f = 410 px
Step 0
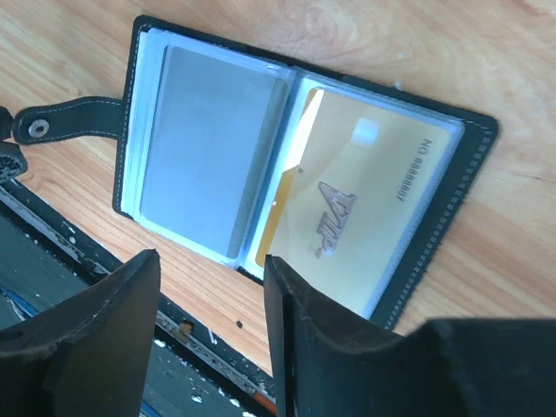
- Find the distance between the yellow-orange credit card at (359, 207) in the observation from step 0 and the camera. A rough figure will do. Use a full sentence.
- The estimated depth of the yellow-orange credit card at (359, 207) in the observation from step 0 from the camera is 17 cm.
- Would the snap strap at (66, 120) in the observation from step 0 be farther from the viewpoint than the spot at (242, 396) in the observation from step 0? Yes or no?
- no
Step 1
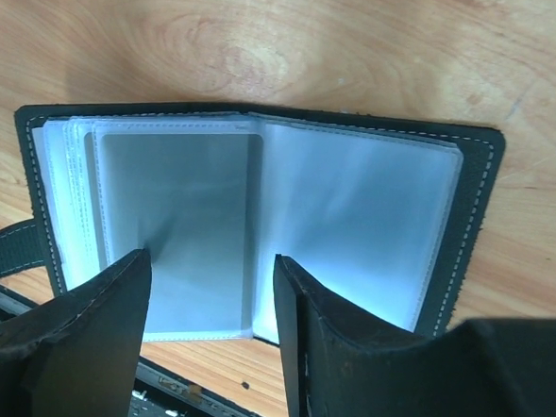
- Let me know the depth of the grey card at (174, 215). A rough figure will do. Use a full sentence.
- In this image, the depth of the grey card at (174, 215) is roughly 14 cm.
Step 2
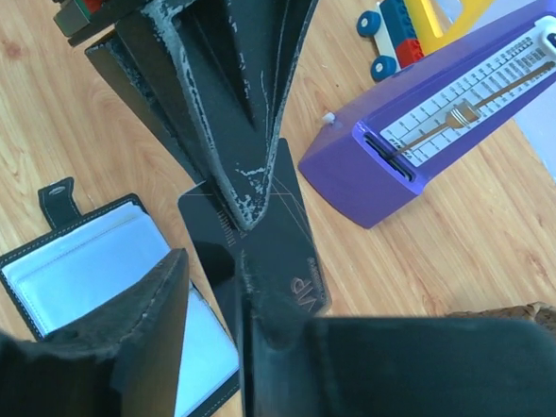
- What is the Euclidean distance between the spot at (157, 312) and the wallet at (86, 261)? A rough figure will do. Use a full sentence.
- The wallet at (86, 261) lies at a distance from the spot at (157, 312) of about 18 cm.
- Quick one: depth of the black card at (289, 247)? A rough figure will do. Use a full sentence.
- Seen from the camera, the black card at (289, 247) lies at a depth of 16 cm.
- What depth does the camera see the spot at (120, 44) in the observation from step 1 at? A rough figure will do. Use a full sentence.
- In camera coordinates, the spot at (120, 44) in the observation from step 1 has a depth of 14 cm.
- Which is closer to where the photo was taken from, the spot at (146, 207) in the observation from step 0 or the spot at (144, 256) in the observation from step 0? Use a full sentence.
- Measured from the camera, the closer of the spot at (146, 207) in the observation from step 0 and the spot at (144, 256) in the observation from step 0 is the spot at (144, 256) in the observation from step 0.
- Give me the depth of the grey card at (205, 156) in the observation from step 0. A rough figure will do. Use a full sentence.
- In camera coordinates, the grey card at (205, 156) in the observation from step 0 has a depth of 18 cm.
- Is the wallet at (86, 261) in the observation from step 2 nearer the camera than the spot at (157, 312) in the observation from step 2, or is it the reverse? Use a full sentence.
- In the comparison between the wallet at (86, 261) in the observation from step 2 and the spot at (157, 312) in the observation from step 2, the closer to the camera is the spot at (157, 312) in the observation from step 2.
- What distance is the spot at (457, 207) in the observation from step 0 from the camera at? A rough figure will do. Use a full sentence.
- The spot at (457, 207) in the observation from step 0 appears at a camera distance of 16 cm.
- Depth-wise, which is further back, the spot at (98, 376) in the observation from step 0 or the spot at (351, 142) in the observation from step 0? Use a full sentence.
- Of the spot at (98, 376) in the observation from step 0 and the spot at (351, 142) in the observation from step 0, the one sitting further away is the spot at (351, 142) in the observation from step 0.
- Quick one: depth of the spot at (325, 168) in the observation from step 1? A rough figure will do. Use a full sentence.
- Looking through the camera, the spot at (325, 168) in the observation from step 1 is about 14 cm away.
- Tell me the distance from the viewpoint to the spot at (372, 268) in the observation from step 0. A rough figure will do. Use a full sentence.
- The camera sees the spot at (372, 268) in the observation from step 0 at a depth of 17 cm.
